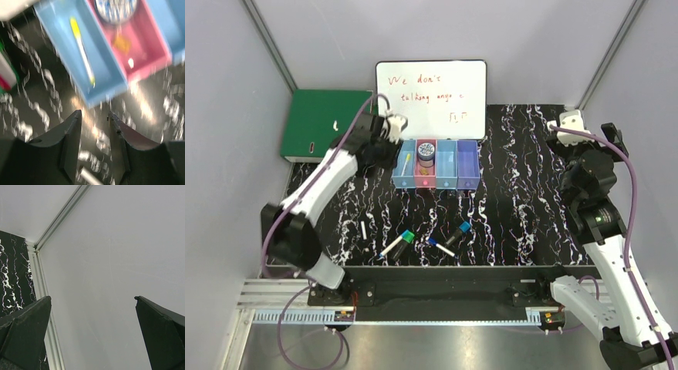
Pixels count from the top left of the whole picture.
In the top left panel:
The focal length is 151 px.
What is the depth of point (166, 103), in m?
0.315
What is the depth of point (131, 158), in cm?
6.1
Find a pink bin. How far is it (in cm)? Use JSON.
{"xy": [146, 50], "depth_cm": 29.0}
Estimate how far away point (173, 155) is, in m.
0.036
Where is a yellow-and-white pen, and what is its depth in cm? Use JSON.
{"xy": [82, 50], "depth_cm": 29.1}
